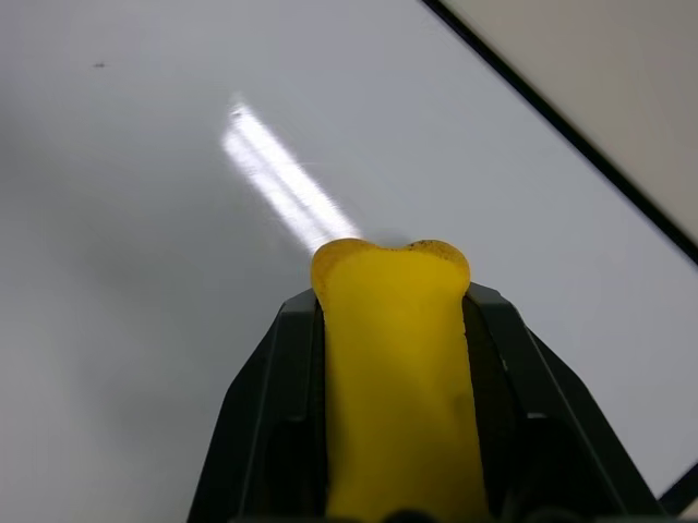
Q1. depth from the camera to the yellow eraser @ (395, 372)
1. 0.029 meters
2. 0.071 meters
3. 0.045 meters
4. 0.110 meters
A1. 2

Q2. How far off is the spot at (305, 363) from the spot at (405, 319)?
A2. 0.020 meters

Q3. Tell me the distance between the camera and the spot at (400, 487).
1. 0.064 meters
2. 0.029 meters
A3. 1

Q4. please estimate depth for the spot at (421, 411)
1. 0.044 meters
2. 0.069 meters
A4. 2

